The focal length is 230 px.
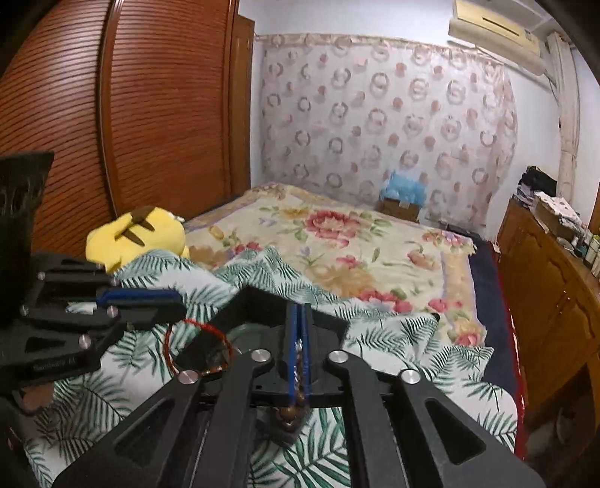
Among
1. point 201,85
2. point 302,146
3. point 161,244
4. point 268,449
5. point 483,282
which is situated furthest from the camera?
point 302,146

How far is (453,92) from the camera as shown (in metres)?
1.15

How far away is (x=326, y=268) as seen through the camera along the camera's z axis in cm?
82.2

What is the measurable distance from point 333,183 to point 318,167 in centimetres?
19.4

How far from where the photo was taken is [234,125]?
45.94 inches

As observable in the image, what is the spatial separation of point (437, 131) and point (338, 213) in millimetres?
1164

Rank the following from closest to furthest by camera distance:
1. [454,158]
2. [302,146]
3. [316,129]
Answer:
[454,158] → [316,129] → [302,146]

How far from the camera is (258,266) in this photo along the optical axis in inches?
26.70

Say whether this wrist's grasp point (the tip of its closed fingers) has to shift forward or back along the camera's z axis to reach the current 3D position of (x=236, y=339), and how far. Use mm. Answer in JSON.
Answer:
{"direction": "forward", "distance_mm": 116}

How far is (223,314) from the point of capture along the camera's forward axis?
233 mm

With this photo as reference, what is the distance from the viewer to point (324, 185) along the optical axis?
2.06 m

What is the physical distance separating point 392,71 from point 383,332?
187.6cm

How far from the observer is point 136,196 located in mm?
764

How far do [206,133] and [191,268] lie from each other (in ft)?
3.14

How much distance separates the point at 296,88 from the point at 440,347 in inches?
83.18

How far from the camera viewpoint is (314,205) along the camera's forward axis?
1.29m

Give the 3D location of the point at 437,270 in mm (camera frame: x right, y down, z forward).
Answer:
(587, 72, 850)

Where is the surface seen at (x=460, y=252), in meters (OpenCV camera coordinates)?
(0.815, -0.003, 0.960)

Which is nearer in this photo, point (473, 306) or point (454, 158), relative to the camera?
point (473, 306)

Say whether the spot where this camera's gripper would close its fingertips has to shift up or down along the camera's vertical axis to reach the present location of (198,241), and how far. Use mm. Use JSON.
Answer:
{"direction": "up", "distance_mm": 82}

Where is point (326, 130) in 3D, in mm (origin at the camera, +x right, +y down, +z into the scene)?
(234, -1057, 1790)

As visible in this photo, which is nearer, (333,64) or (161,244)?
(161,244)

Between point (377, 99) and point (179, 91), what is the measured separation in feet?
4.81

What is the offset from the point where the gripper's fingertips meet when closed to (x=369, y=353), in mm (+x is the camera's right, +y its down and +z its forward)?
(82, 80, 114)

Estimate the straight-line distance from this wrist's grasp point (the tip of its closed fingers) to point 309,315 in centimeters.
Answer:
2.2

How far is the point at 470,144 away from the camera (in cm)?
128.9

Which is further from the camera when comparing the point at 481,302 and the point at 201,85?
the point at 201,85
